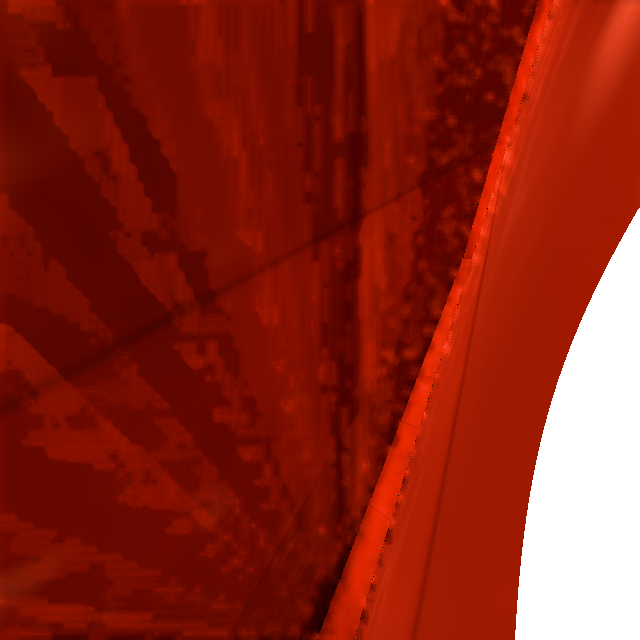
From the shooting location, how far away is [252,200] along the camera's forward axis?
4.32 inches

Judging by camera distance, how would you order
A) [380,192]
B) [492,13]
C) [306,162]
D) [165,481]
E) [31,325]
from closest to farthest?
[31,325]
[165,481]
[306,162]
[380,192]
[492,13]

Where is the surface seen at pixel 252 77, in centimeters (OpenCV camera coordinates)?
(-2.7, -9.8, 9.4)

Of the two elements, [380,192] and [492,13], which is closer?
[380,192]

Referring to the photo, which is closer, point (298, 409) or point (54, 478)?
point (54, 478)

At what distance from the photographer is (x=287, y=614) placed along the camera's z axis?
360 millimetres

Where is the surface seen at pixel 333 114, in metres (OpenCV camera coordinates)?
(0.008, -0.126, 0.142)

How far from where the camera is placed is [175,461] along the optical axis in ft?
0.37

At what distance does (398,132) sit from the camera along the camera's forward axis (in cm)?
23.1

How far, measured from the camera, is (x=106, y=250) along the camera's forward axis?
0.07m

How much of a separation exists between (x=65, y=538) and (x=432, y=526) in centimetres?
12.4

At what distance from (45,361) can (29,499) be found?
0.04m

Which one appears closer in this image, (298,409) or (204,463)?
(204,463)

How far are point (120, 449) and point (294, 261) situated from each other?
0.397 feet

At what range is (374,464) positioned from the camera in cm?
80.8

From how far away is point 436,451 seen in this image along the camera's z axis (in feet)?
0.22

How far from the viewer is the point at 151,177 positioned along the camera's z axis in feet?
0.25

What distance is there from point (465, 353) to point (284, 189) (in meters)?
0.12

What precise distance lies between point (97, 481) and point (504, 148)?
3.48 metres

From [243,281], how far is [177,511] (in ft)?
0.41

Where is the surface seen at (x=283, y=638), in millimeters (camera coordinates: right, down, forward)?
(-59, 519, 378)

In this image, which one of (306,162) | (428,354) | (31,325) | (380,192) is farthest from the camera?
(428,354)

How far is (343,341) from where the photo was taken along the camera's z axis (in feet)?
0.84
